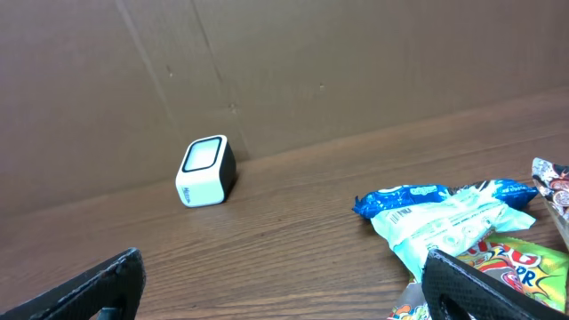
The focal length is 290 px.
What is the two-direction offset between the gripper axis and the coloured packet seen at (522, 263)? Shift 0.203 meters to the right and 0.110 meters down.
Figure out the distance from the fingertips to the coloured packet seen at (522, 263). The gap is 0.257 meters.
